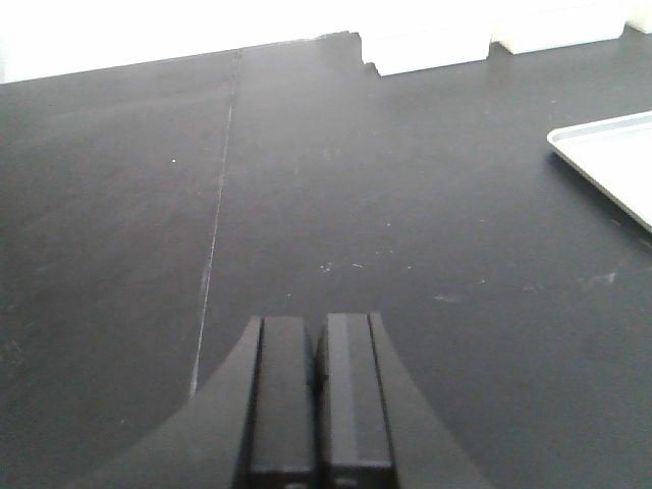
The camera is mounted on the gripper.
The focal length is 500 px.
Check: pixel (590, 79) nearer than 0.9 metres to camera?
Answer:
Yes.
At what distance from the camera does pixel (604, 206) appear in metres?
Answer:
0.35 metres.
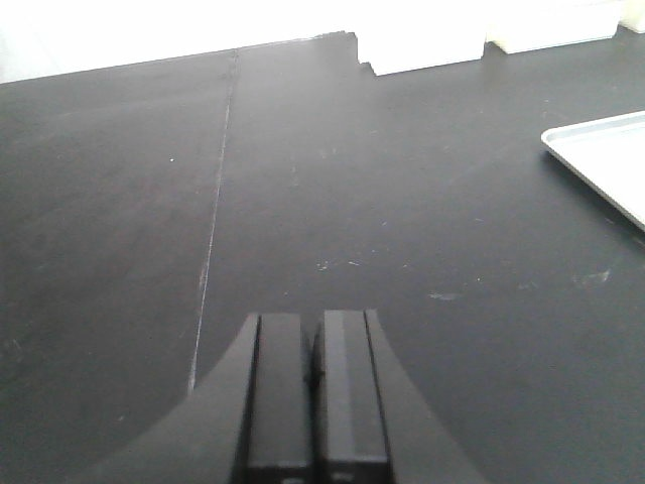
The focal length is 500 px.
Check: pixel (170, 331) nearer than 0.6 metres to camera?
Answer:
Yes.
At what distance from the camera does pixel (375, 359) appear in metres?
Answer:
0.09 metres.
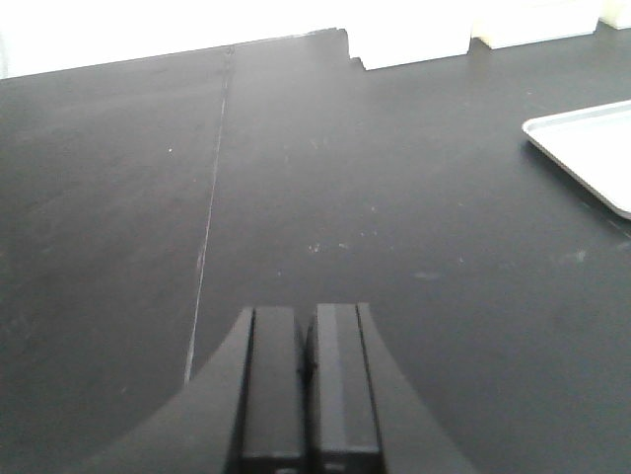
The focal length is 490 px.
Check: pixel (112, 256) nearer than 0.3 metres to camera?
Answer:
No.
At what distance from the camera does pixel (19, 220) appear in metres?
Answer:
0.43 metres.
